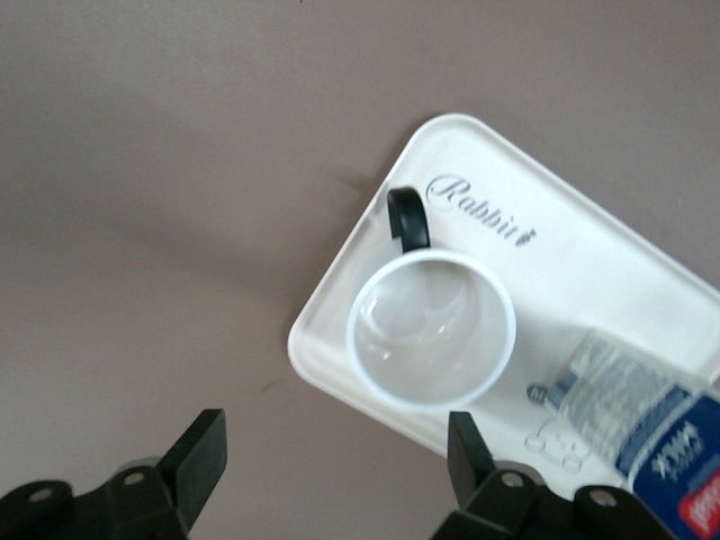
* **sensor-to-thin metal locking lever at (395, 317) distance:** no thin metal locking lever in this image
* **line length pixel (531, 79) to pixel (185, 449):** 0.299 m
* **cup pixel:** (432, 329)
